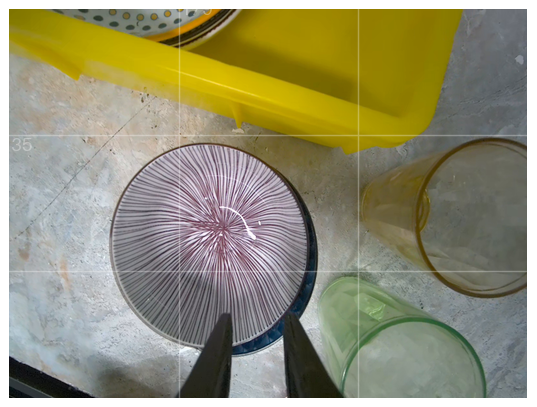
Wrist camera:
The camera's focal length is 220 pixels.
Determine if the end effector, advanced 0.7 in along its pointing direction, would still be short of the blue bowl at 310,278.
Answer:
Yes
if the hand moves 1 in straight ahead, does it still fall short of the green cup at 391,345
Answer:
No
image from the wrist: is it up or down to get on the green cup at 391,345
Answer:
Down
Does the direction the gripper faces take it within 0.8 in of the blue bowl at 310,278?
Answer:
No
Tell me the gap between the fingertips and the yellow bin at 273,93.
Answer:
4.0 in
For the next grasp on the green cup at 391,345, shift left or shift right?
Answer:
Right
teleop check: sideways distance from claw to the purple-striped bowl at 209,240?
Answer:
1.4 in to the left
